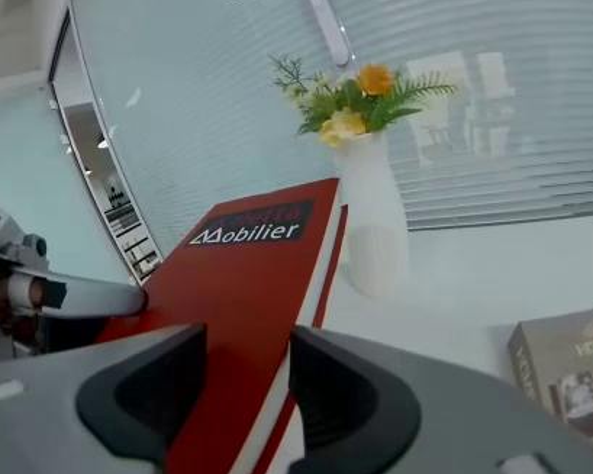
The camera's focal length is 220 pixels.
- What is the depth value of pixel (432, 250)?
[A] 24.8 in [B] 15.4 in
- B
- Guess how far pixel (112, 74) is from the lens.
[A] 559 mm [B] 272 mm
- A
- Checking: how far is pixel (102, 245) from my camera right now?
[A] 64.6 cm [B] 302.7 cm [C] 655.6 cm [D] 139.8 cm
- D
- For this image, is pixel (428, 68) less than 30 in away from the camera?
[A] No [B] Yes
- B
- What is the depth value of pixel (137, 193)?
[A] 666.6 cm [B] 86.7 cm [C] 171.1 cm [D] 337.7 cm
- B
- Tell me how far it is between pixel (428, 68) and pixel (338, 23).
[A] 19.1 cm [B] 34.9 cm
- A
